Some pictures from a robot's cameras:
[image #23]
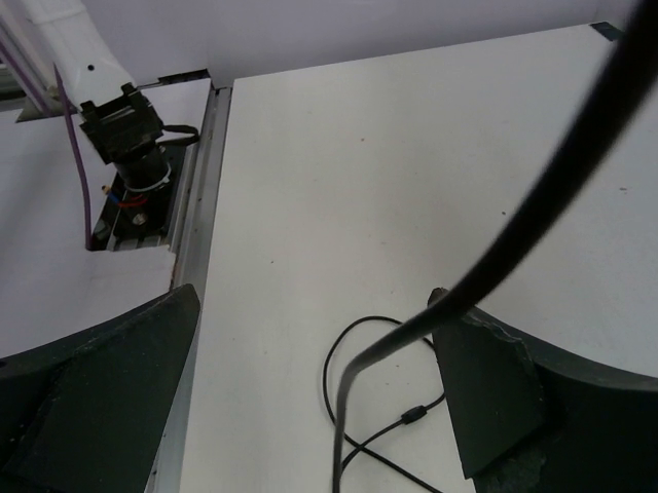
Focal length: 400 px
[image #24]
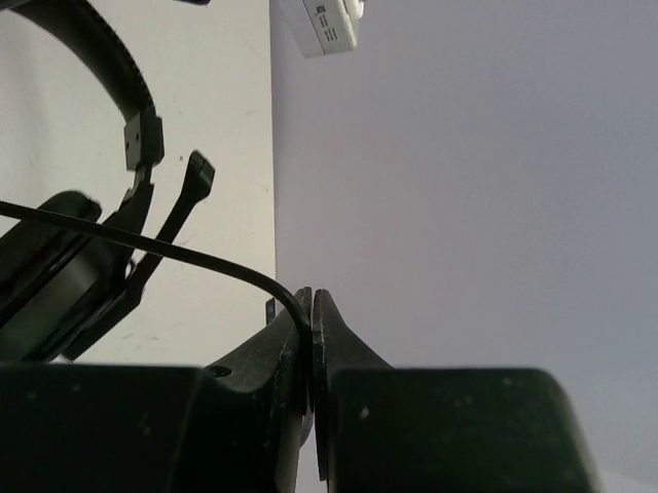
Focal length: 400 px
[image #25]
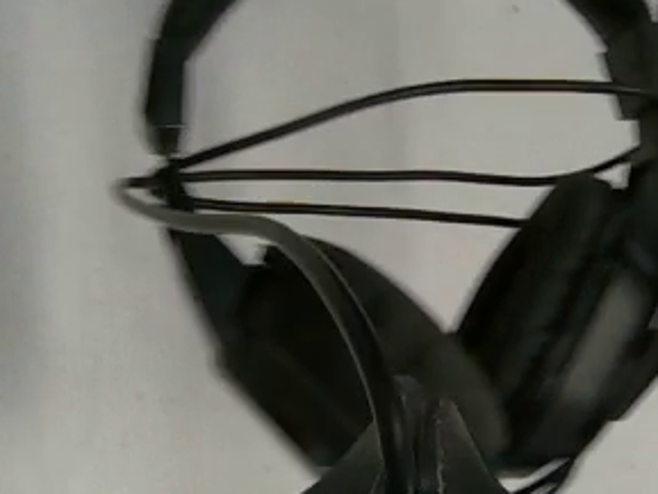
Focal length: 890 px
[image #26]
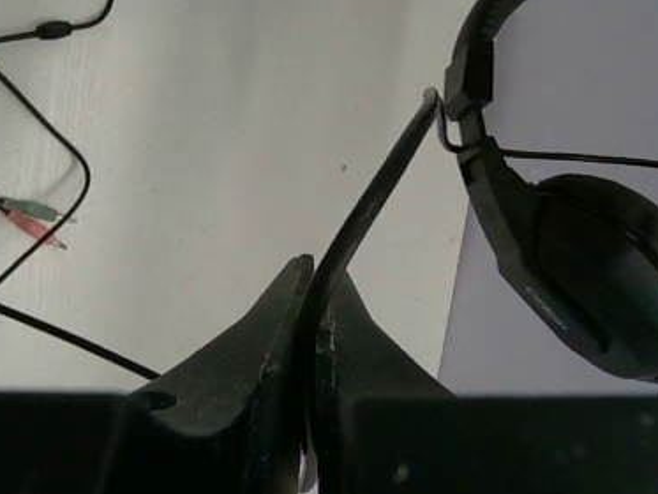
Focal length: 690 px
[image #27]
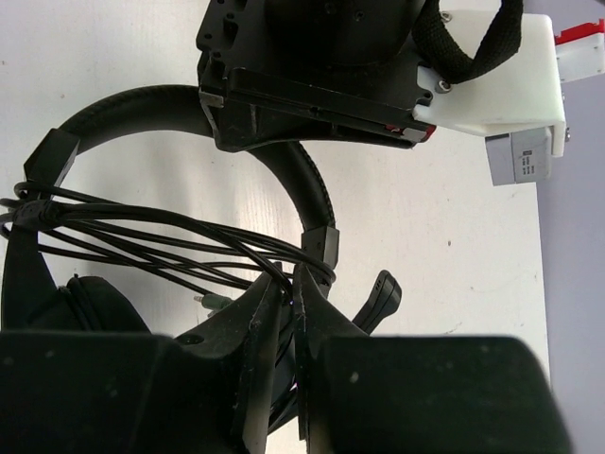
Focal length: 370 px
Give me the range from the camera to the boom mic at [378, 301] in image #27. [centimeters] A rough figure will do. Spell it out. seventeen centimetres
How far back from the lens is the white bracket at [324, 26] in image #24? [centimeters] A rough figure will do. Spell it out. fifteen centimetres
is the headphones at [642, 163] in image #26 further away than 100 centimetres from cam nope
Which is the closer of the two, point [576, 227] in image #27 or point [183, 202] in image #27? point [183, 202] in image #27
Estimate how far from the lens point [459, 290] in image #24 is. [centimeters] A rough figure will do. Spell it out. sixty-four centimetres
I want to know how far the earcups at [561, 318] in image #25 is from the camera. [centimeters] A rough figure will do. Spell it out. twenty-five centimetres
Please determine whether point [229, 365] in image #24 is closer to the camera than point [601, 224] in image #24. yep
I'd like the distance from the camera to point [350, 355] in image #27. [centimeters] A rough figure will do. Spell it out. four centimetres
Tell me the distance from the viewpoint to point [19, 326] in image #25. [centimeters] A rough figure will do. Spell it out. forty-two centimetres
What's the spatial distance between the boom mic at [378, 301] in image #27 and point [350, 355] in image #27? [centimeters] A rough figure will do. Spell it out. fourteen centimetres
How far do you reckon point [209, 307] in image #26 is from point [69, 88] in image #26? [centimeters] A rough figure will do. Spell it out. twenty centimetres
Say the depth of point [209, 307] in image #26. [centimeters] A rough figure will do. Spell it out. fifty-six centimetres
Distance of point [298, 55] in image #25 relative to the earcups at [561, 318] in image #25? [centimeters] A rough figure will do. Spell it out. thirty centimetres
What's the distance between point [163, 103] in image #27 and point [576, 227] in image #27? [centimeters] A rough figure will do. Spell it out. sixty centimetres
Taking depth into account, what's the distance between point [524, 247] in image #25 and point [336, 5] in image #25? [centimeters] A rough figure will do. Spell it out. thirty centimetres
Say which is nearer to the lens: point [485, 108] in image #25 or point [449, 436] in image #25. point [449, 436] in image #25
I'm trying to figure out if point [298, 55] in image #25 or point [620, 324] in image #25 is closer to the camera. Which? point [620, 324] in image #25
